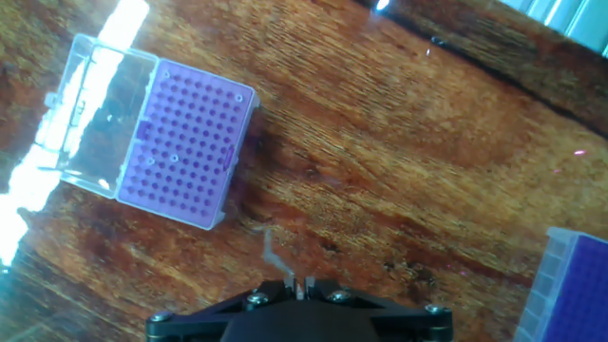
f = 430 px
Along the camera's viewing axis, pixel [378, 209] is 39.2 cm out.
Relative to the camera, pixel [97, 43] sits at a depth of 39.6 cm.
Measured from the camera, pixel [10, 60] is 40.2 cm away.
Along the camera's viewing axis, pixel [222, 251] is 39.6 cm out.
